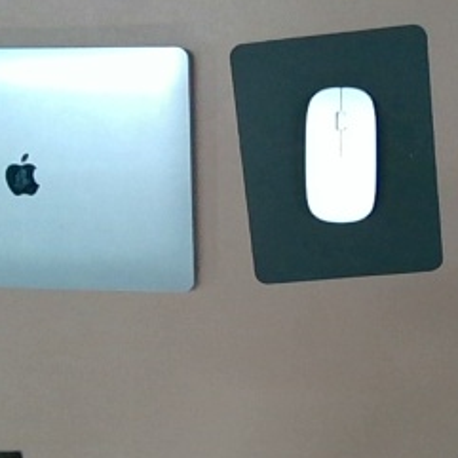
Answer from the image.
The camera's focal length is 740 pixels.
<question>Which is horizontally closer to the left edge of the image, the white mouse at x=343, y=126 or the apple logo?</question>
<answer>The apple logo</answer>
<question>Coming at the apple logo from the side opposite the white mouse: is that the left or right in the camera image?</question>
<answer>Left</answer>
